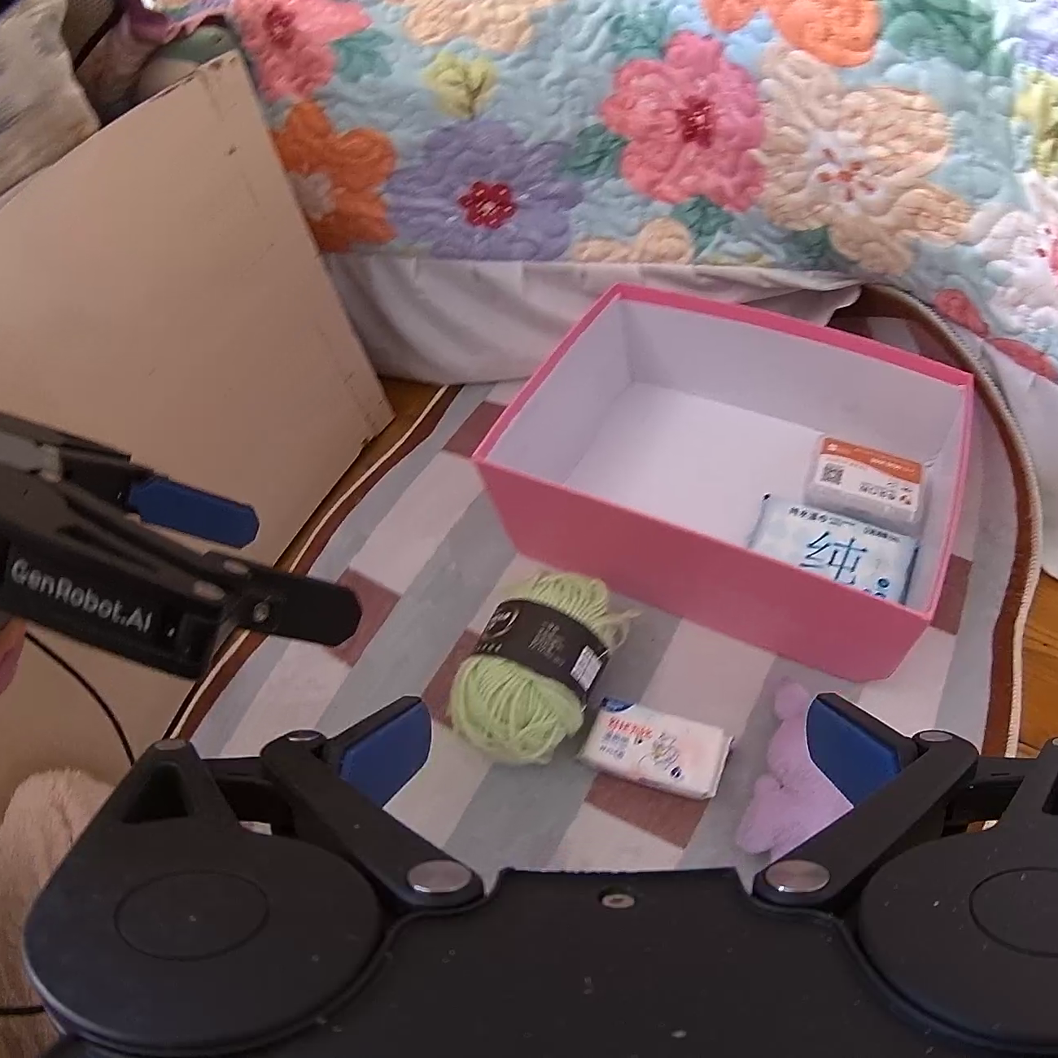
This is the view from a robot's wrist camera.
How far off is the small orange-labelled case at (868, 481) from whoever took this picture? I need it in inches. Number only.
16.2
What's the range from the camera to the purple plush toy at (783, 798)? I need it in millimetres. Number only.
309
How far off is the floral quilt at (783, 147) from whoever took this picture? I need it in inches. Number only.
12.7
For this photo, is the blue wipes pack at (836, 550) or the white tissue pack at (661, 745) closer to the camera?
white tissue pack
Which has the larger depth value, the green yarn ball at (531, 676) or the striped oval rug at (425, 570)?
striped oval rug
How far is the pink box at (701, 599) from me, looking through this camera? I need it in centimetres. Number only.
37.6
